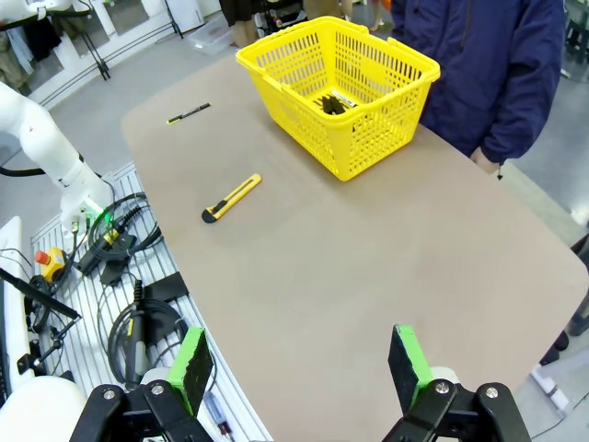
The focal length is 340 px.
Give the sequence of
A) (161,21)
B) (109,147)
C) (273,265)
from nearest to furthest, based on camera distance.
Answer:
(273,265) → (109,147) → (161,21)

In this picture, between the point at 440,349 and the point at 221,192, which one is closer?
the point at 440,349

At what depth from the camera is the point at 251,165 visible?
2.416 ft

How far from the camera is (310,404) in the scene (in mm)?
445

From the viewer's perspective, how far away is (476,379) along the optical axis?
0.387 meters

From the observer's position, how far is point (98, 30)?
2795mm

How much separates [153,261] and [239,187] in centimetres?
25.0

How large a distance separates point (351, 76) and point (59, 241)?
0.865m

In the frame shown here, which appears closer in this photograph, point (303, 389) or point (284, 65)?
point (303, 389)

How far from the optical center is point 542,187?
1.364 metres

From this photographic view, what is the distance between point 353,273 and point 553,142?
5.950 ft

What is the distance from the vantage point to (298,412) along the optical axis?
44.6cm

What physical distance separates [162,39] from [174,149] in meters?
3.293

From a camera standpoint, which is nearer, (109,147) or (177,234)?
(177,234)

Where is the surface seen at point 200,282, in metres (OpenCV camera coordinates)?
(-0.161, 0.095, 0.614)

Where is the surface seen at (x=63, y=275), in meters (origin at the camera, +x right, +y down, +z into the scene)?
(-0.534, 0.107, 0.685)

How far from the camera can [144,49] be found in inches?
127.31

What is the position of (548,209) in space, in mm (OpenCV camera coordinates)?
(1296, -109, 1290)

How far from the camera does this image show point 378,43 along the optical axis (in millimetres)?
563

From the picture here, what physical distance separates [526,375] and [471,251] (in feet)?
0.714

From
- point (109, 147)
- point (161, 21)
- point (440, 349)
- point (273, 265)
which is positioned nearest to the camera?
point (440, 349)

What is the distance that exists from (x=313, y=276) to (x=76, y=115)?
3.461 metres

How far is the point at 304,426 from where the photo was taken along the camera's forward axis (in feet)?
1.414
